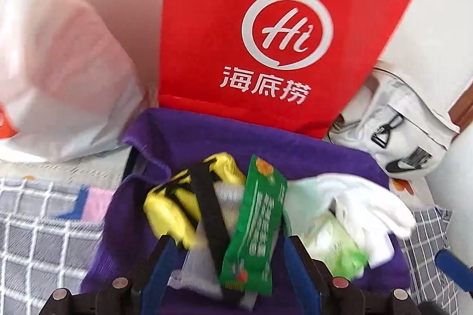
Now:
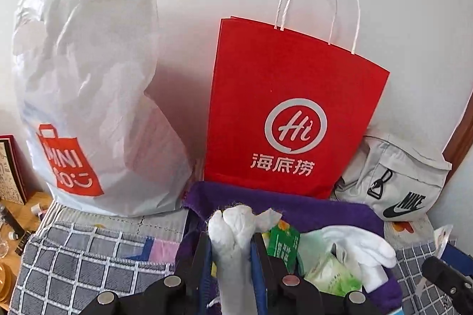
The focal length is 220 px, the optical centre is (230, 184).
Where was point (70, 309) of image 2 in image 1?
[2, 289]
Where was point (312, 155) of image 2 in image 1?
[308, 75]
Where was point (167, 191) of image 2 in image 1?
[103, 123]
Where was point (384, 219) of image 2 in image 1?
[388, 174]
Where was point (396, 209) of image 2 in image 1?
[400, 164]
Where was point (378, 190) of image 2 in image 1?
[384, 137]
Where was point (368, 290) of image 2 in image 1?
[372, 264]
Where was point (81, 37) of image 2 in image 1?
out of view
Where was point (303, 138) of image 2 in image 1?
[297, 48]
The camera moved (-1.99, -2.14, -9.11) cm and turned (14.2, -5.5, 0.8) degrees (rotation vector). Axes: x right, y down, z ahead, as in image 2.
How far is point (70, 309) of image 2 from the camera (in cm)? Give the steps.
Match in image 1: (2, 289)
Lens distortion: too large to triangulate
Depth by eye ≈ 19.1 cm
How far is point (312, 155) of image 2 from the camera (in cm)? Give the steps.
Match in image 1: (308, 75)
Lens distortion: too large to triangulate
Depth by eye ≈ 30.2 cm
